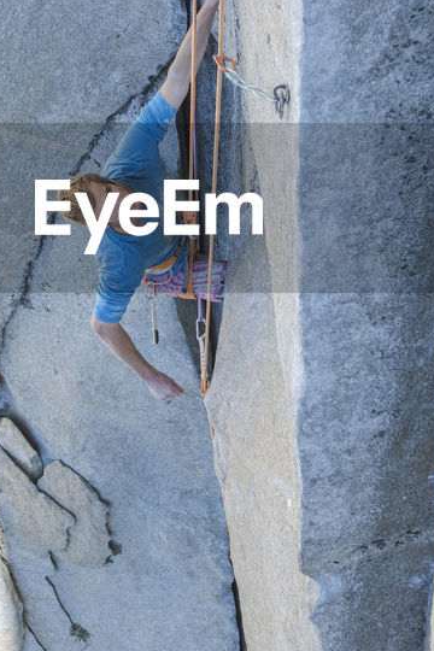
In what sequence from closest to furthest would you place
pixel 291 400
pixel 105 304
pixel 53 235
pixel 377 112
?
pixel 377 112 < pixel 291 400 < pixel 105 304 < pixel 53 235

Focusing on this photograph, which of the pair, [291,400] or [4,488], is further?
[4,488]

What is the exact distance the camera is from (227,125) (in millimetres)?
2213

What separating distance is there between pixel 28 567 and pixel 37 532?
0.17m

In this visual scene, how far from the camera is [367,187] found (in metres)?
1.41

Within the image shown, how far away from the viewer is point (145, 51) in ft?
8.39

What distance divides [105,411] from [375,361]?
58.4 inches

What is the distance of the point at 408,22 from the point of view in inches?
51.2

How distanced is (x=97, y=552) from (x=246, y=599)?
0.84m

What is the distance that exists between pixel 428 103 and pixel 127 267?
1036mm

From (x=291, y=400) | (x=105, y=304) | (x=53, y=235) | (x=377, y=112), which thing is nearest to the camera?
(x=377, y=112)

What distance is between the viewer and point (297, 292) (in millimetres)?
1495

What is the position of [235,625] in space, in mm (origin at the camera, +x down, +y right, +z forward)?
(899, 49, 3097)

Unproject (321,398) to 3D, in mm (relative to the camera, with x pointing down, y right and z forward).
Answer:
(110, 161, 1567)

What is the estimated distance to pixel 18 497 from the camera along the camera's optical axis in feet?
9.87

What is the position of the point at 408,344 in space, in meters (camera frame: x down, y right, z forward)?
(0.02, 0.29, 1.54)

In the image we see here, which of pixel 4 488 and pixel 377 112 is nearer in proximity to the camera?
pixel 377 112

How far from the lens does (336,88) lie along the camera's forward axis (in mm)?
1328

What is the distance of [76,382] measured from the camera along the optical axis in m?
2.87

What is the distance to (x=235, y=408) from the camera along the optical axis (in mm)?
2135

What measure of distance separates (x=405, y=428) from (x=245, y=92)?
69 centimetres

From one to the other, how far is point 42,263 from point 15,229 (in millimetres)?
133
